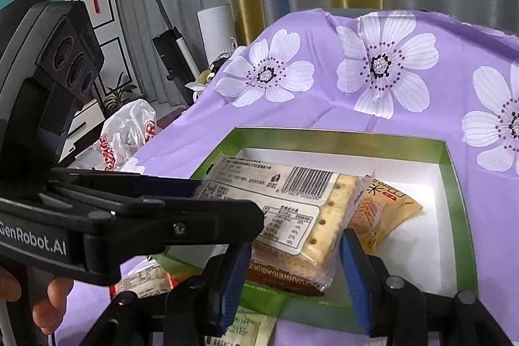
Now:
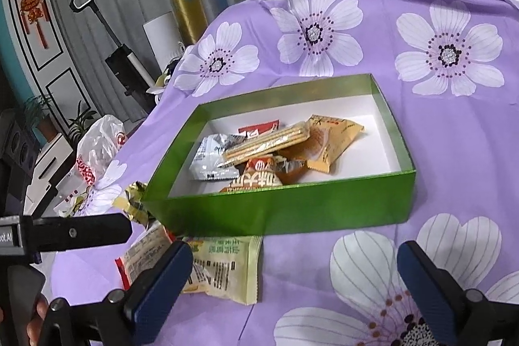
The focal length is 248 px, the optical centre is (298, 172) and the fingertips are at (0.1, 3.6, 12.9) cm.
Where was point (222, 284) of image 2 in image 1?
out of view
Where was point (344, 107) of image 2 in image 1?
[403, 171]
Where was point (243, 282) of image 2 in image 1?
out of view
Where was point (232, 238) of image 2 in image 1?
[242, 315]
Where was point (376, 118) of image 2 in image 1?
[436, 192]
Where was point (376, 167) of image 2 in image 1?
[426, 260]
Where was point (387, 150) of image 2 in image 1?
[443, 241]
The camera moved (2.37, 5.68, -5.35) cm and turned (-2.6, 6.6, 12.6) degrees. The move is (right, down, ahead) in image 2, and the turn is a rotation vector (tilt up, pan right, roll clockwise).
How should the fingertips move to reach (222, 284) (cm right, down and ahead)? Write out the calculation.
Same point in image 1: out of view, so can't triangulate
Depth by eye ≈ 19.5 cm
Right of the camera ≈ -6.6 cm
Down from the camera ≈ 9.8 cm
Offset = (right, down, depth) - fingertips = (-6.6, 9.8, 19.5) - (0.1, 3.6, 12.9) = (-6.7, 6.2, 6.6) cm
Is that point where the fingertips would close? no
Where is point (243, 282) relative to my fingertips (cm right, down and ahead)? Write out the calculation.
Same point in image 1: out of view, so can't triangulate
Depth by eye ≈ 20.2 cm
Right of the camera ≈ -4.9 cm
Down from the camera ≈ 9.8 cm
Offset = (right, down, depth) - fingertips = (-4.9, 9.8, 20.2) - (0.1, 3.6, 12.9) = (-5.0, 6.2, 7.3) cm
Is that point where the fingertips would close? no
